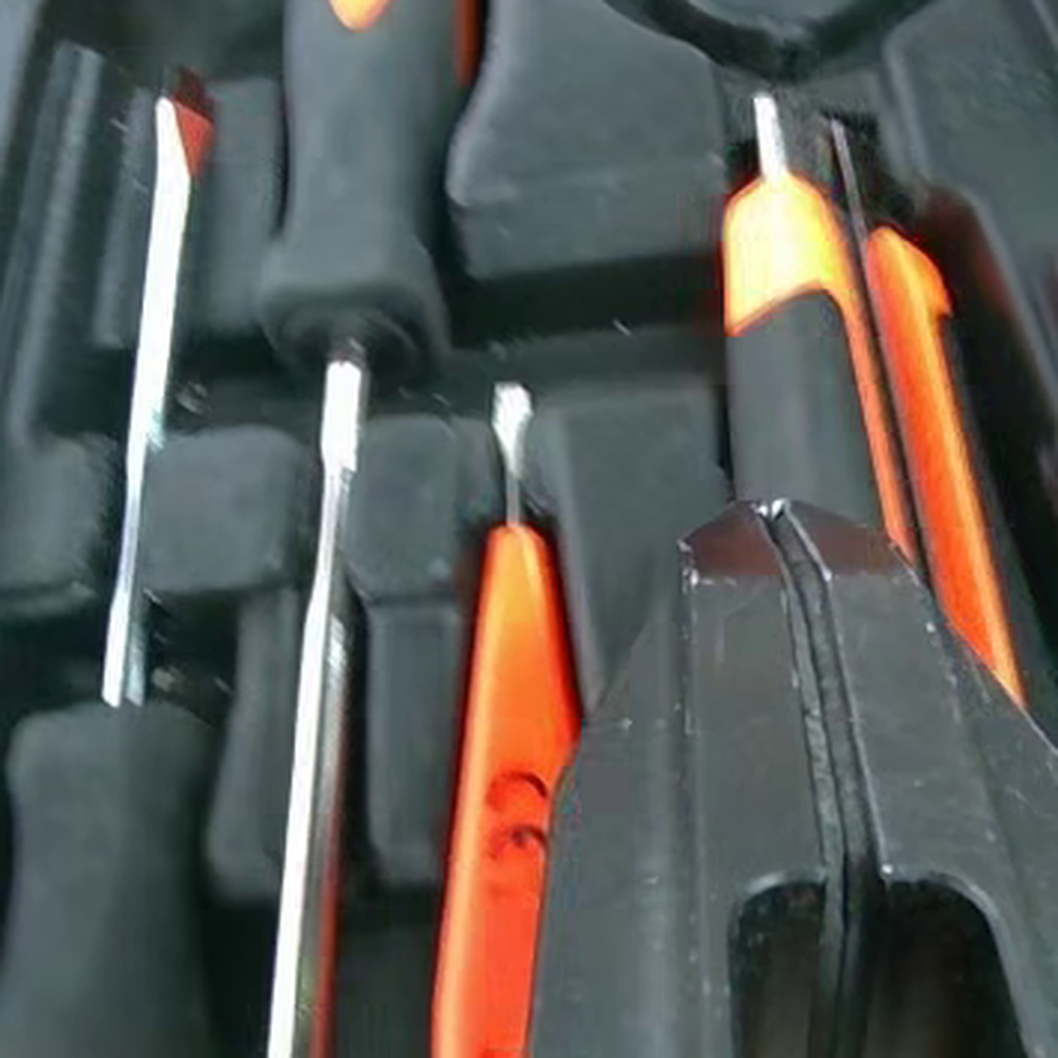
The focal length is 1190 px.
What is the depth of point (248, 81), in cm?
16.8
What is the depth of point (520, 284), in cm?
14.7
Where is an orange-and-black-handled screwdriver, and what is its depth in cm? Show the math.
Pixel: (812, 427)
Edge pixels: (729, 347), (867, 320)
Size in pixels = √((867 - 729)² + (347 - 320)²) = 141 px
Physical size ≈ 1.5 cm
Distance = focal length · physical size / size in pixels = 1190 · 1.5 / 141 = 12.7 cm
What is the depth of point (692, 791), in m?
0.06
